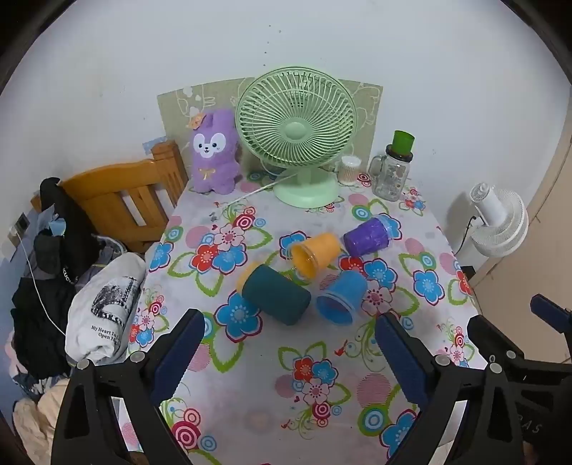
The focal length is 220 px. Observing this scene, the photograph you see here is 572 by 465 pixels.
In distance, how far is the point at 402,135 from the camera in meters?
0.42

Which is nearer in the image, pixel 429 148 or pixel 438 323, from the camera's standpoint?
pixel 438 323

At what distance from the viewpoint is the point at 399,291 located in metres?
0.38

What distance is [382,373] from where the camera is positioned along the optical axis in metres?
0.29

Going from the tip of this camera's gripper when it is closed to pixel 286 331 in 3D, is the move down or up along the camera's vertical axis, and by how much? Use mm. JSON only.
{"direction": "down", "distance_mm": 99}

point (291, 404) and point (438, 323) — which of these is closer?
point (291, 404)

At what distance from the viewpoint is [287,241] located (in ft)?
1.51

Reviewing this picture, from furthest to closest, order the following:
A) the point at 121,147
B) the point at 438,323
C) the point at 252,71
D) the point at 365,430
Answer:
the point at 121,147 → the point at 252,71 → the point at 438,323 → the point at 365,430

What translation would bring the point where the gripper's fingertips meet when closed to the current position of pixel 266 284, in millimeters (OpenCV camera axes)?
(-34, 20, 205)

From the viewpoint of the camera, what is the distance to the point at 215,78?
1.326 ft

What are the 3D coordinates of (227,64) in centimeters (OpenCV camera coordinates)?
(-14.7, -45.0, 37.9)

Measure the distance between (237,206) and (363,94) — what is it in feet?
1.47

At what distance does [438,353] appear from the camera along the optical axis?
296mm

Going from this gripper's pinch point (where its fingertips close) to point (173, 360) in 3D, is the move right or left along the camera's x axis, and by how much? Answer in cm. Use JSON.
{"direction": "left", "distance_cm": 4.9}

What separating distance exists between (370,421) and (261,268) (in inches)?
12.12

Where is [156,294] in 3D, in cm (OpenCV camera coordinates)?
(-26.4, 9.0, 37.7)

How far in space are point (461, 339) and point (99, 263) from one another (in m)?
1.20

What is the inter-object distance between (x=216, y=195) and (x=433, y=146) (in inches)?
27.37

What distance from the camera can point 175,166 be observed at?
0.54 m

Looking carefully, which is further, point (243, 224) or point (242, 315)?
point (243, 224)

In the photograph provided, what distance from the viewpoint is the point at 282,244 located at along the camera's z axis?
45.6 cm

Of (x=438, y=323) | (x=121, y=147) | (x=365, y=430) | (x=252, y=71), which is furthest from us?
(x=121, y=147)

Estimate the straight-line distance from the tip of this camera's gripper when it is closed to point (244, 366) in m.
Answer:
0.24

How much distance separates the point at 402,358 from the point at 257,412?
0.28m

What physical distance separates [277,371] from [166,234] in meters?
0.40

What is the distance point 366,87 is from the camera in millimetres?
430

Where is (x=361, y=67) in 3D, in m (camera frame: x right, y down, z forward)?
(0.183, -0.456, 0.386)
